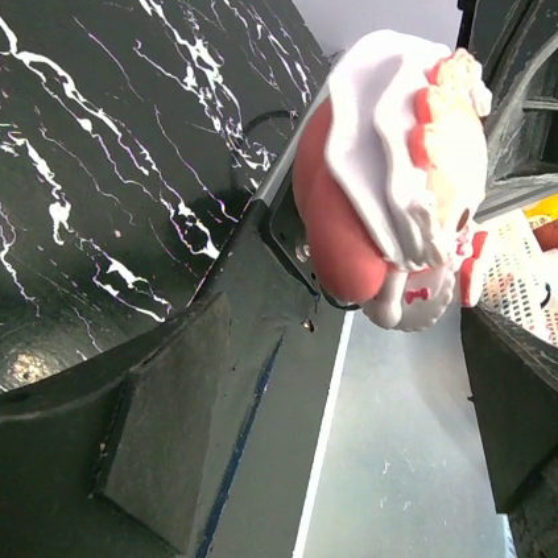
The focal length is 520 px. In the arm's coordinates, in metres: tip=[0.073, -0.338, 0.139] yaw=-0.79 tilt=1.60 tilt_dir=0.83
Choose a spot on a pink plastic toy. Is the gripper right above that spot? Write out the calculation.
Pink plastic toy: at (391, 156)
Going straight down, the gripper lands at: (69, 416)
Error right in the image ~ -0.056 m (measured parallel to the ground, though from here the point appears right of the landing spot)
Error up in the image ~ -0.023 m (measured parallel to the ground, though from here the point appears above the landing spot)
Image right, in the arm's axes = (cos(yaw), sin(yaw)) = (cos(-0.79), sin(-0.79)) = (0.704, -0.710)
Image up, in the arm's axes = (-sin(yaw), cos(yaw)) = (0.710, 0.704)
Move = error right * image right + error up * image up = -0.056 * (0.704, -0.710) + (-0.023) * (0.710, 0.704) = (-0.056, 0.024) m
Goal = tip + move = (0.073, -0.338) + (-0.056, 0.024) = (0.017, -0.314) m
Distance to move = sqrt((-0.056)**2 + 0.024**2) = 0.061 m
Lined up (within 0.02 m)? 0.061 >= 0.02, so no
